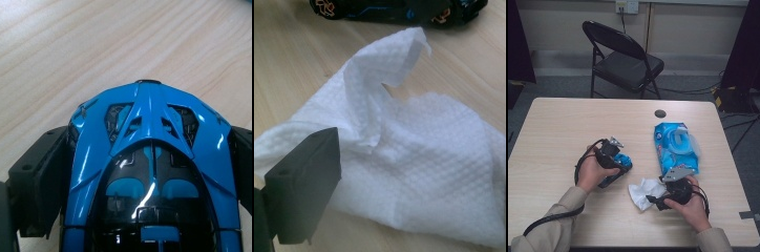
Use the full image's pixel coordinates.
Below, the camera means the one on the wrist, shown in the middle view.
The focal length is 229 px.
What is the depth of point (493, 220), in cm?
10.3
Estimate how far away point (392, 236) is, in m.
0.102
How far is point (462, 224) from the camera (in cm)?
10.3
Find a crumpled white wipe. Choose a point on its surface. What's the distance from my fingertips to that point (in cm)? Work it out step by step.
Where the fingertips would meet: at (424, 143), depth ≈ 11.2 cm
Crumpled white wipe: at (395, 157), depth ≈ 11.0 cm
Ahead = object depth - fingertip depth = 11.0 - 11.2 = -0.2 cm
Right of the fingertips ≈ -1.4 cm
Down from the fingertips ≈ 0.7 cm
Total distance = √(ahead² + right² + down²) = √((-0.2)² + (-1.4)² + 0.7²) = 1.6 cm
